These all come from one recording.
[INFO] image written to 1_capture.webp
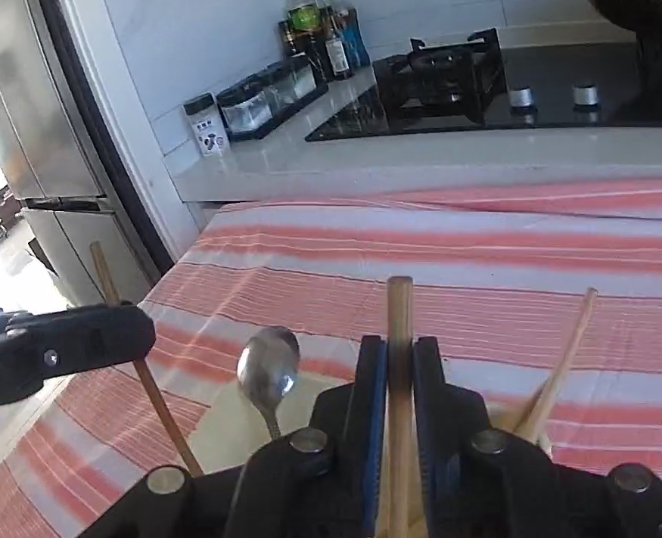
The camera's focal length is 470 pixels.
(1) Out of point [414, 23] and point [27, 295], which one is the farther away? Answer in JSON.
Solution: {"answer": "point [27, 295]"}
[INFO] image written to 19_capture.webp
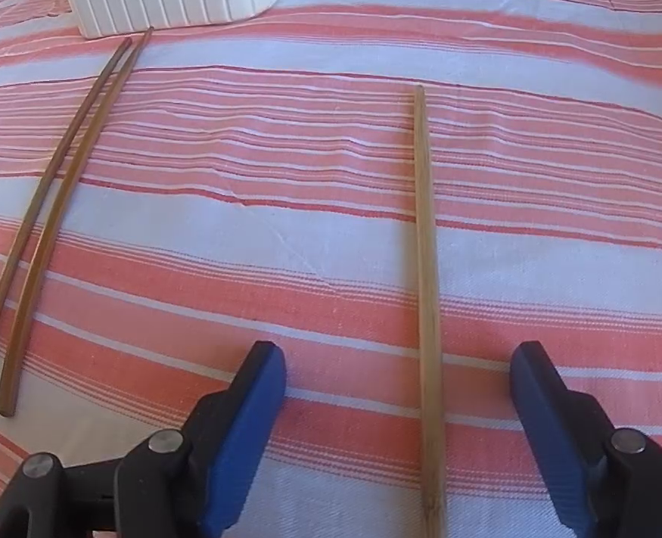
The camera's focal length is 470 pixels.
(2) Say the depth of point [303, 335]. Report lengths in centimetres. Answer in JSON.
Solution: {"answer_cm": 13.2}
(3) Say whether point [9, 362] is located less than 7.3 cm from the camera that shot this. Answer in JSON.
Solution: {"answer": false}
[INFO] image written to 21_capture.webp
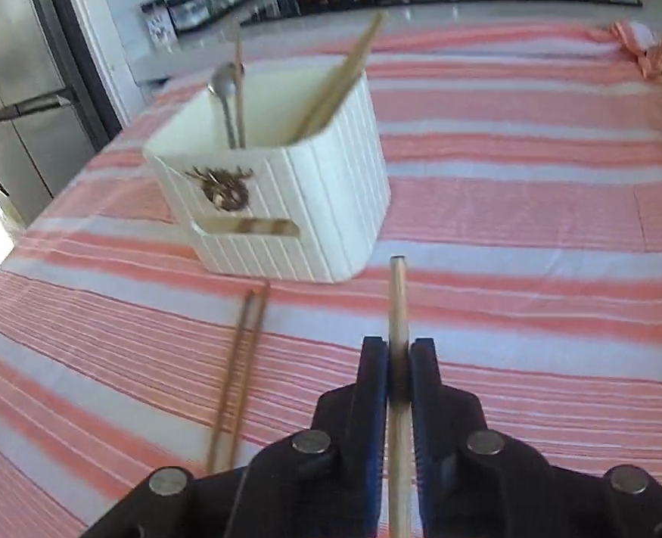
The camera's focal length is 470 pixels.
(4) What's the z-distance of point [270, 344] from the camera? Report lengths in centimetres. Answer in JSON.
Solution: {"answer_cm": 33.3}
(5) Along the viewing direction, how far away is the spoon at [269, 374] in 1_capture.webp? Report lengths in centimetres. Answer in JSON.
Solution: {"answer_cm": 22.7}
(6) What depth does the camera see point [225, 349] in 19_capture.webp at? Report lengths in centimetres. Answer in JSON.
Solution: {"answer_cm": 13.2}
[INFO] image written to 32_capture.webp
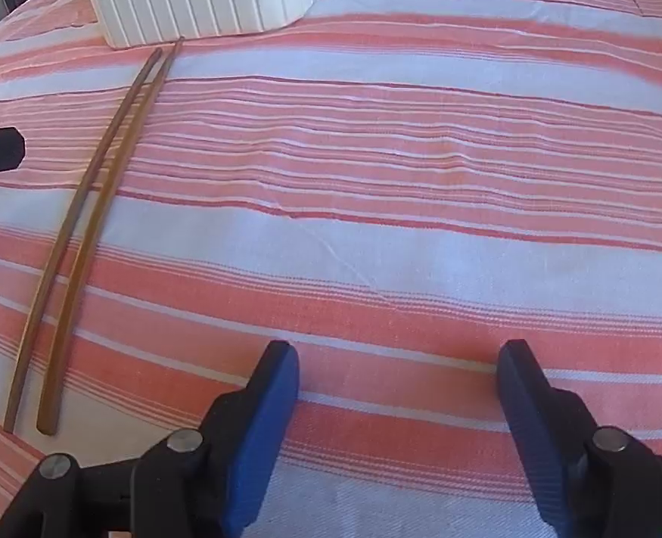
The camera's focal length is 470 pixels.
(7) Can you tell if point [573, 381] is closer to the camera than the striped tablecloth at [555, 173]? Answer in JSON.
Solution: {"answer": true}
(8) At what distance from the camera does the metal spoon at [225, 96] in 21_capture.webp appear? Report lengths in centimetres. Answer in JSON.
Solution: {"answer_cm": 39.6}
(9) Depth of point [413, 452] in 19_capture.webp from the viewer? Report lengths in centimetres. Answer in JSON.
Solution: {"answer_cm": 11.0}
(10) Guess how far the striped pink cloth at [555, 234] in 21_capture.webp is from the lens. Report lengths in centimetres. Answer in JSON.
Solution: {"answer_cm": 33.0}
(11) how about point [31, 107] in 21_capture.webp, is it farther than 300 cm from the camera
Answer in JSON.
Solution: {"answer": false}
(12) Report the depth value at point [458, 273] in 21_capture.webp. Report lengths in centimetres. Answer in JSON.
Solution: {"answer_cm": 33.4}
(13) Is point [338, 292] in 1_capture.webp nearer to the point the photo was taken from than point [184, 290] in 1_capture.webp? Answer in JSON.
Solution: {"answer": true}
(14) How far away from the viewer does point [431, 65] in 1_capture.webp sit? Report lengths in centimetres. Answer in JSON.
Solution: {"answer_cm": 70.8}
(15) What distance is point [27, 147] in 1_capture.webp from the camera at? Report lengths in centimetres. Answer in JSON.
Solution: {"answer_cm": 101.2}
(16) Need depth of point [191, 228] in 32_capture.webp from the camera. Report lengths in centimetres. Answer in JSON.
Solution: {"answer_cm": 16.8}
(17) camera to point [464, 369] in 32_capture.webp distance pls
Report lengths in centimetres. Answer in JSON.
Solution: {"answer_cm": 12.1}
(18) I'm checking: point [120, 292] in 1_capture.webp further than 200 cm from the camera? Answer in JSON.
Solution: {"answer": false}
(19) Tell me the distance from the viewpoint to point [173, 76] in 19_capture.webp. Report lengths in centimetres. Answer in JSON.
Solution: {"answer_cm": 21.8}
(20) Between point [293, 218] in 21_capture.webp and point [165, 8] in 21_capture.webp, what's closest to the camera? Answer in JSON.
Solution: {"answer": "point [293, 218] in 21_capture.webp"}
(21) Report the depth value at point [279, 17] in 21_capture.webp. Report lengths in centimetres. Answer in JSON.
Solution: {"answer_cm": 80.7}
